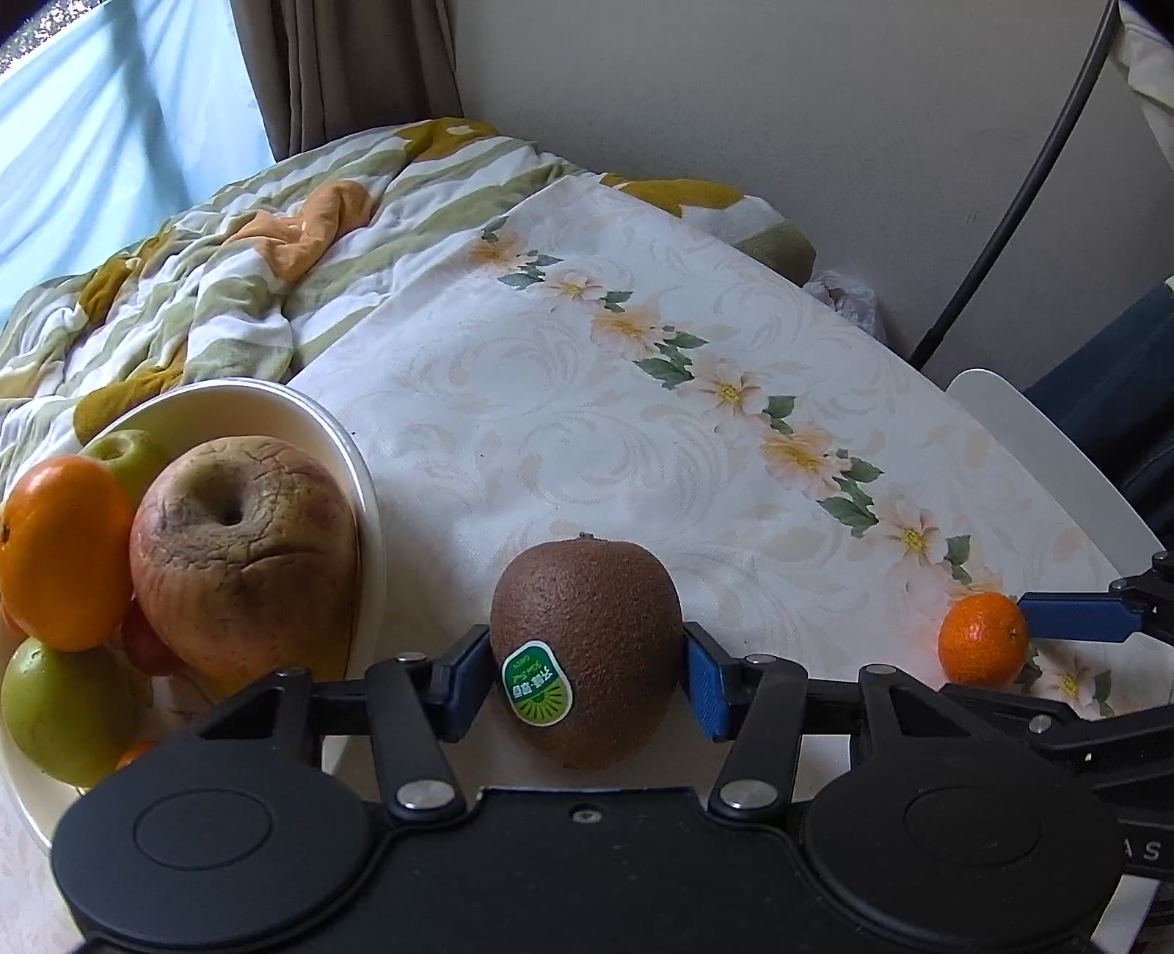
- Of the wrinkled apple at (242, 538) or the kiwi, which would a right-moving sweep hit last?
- The kiwi
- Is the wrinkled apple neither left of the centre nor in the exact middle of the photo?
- No
